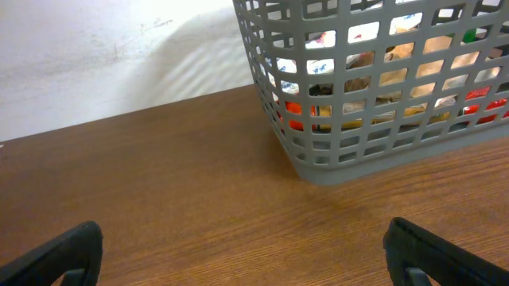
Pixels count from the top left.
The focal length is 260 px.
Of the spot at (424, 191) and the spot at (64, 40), the spot at (424, 191) is lower.
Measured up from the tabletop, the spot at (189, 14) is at 17.2cm.
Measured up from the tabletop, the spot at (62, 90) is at 8.2cm.
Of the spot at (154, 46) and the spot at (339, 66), the spot at (339, 66) is higher.
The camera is 25.1cm above the tabletop.
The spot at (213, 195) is 0.0cm above the tabletop.
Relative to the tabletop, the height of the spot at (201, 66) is 6.6cm.
